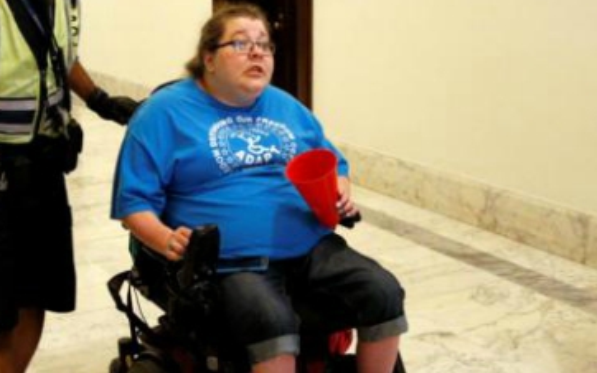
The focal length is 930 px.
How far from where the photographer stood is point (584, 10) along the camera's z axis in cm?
361

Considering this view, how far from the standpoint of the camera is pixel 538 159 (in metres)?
3.91

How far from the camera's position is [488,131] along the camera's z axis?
4.13 m

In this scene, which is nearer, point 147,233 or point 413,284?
point 147,233

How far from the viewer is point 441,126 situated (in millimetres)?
4406

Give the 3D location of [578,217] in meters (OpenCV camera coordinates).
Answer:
(1.08, 0.12, 3.74)

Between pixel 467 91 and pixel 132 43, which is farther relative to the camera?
pixel 132 43

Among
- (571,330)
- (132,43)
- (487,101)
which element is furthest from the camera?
(132,43)

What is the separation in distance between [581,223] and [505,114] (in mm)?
580

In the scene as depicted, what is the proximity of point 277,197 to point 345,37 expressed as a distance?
2.95 m

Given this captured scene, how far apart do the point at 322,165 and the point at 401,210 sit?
2.47 m

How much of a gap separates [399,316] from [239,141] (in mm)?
535

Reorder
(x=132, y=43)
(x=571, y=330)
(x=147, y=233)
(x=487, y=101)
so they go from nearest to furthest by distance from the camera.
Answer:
(x=147, y=233) → (x=571, y=330) → (x=487, y=101) → (x=132, y=43)

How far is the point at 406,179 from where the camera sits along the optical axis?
464 cm

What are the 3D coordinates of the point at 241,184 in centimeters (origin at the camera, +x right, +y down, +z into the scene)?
(-13, -1, 212)

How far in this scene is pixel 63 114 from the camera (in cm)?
214

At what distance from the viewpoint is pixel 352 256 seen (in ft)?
6.97

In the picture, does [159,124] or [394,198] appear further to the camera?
[394,198]

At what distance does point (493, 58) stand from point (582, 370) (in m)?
1.61

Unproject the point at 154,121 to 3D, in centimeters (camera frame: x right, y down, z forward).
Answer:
(-33, -15, 213)

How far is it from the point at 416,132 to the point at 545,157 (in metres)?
0.83

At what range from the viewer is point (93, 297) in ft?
11.2

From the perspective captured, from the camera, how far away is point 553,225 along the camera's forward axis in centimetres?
386
